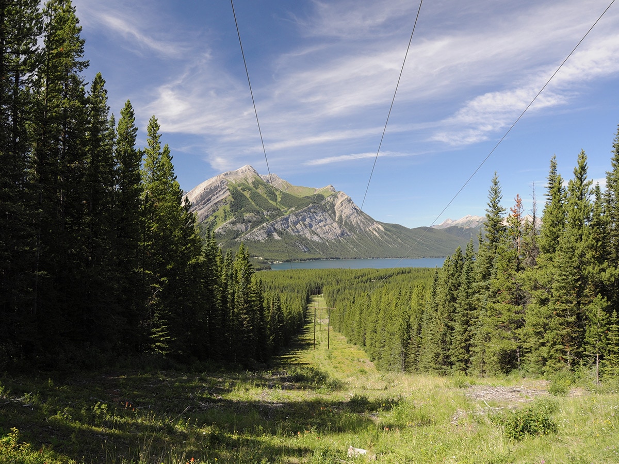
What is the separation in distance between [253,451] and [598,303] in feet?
84.5

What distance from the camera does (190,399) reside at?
1248 centimetres

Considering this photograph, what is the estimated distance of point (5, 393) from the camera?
8.45 meters

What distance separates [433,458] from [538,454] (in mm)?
2256

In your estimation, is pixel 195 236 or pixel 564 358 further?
pixel 195 236

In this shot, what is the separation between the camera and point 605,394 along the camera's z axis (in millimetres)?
12172

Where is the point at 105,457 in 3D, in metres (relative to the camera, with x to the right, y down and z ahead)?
(-4.45, 4.91, 6.38)

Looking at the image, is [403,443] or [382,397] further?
[382,397]

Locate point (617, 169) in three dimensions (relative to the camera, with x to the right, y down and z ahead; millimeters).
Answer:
(24660, -5023, 23422)

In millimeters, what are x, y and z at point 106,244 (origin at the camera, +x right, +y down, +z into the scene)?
(-12044, 748, 17297)

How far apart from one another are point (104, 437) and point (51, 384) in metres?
5.72

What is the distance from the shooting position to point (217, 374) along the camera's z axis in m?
20.0

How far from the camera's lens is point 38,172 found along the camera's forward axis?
49.6 ft

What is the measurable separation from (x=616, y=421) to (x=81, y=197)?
24363 mm

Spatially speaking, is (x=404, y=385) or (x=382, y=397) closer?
(x=382, y=397)

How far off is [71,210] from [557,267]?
34.2 m

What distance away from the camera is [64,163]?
634 inches

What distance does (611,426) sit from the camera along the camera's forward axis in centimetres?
749

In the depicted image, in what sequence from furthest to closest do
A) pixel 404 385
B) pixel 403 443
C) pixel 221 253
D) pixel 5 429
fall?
pixel 221 253, pixel 404 385, pixel 403 443, pixel 5 429

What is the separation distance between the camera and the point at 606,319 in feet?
66.8

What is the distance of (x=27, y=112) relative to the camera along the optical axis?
13.5m

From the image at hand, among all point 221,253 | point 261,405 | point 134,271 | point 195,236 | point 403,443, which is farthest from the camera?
point 221,253

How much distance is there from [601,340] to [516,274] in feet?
28.7
